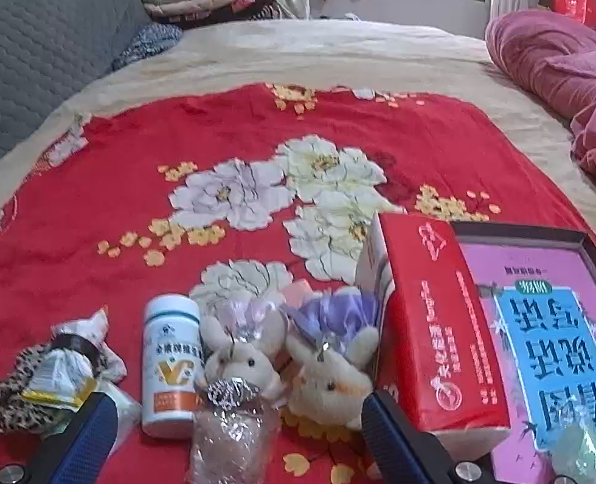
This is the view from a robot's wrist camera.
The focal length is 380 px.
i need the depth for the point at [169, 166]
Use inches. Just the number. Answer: 20.7
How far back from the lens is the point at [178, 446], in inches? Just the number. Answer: 8.9
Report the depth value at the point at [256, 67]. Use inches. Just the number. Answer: 36.3
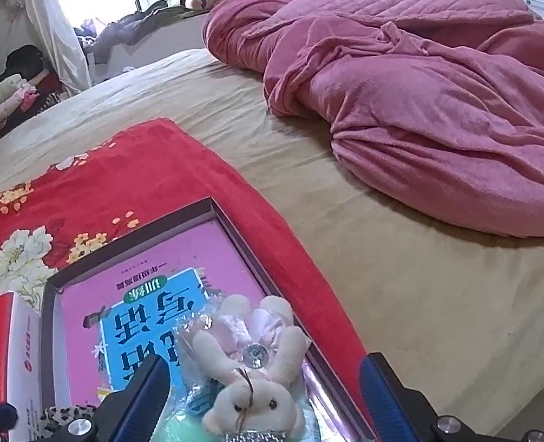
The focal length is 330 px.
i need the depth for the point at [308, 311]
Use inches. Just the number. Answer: 10.3
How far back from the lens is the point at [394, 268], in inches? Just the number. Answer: 11.6
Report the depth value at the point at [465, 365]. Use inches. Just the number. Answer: 8.4
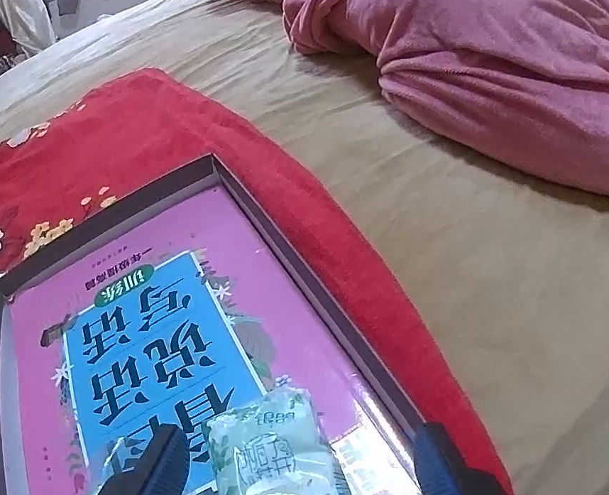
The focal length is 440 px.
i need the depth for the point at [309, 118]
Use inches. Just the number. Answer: 17.1
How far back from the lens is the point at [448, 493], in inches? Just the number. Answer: 3.3
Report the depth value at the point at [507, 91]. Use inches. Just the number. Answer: 11.1
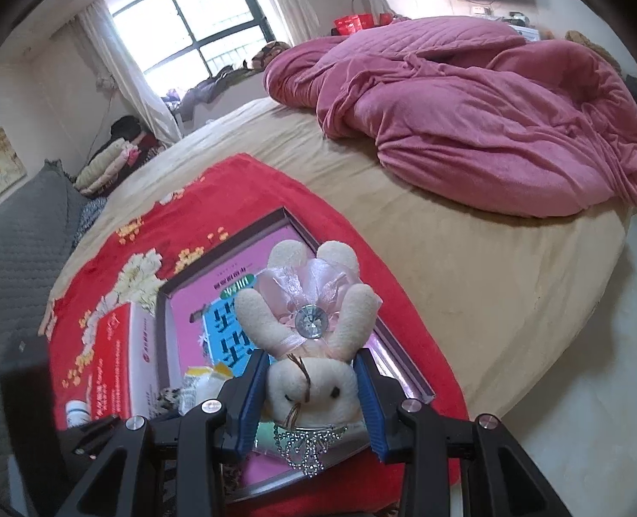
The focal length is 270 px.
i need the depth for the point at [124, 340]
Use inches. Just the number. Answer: 8.4
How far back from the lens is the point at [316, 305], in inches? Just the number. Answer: 4.8
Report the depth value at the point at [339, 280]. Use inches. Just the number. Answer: 5.0
